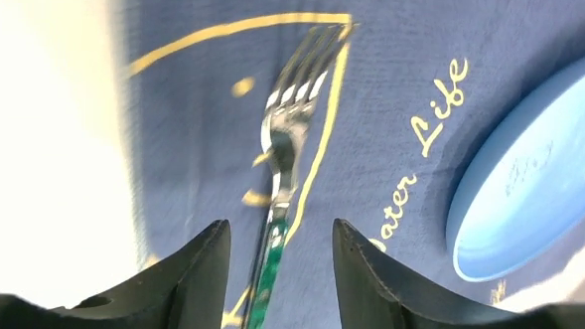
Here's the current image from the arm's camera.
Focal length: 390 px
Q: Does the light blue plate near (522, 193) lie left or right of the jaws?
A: right
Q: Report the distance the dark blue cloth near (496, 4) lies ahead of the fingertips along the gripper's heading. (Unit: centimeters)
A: around 10.1cm
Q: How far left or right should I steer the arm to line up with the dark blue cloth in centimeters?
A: right 10.2cm
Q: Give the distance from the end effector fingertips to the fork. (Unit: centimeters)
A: around 5.3cm
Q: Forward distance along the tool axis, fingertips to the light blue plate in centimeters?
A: around 11.6cm
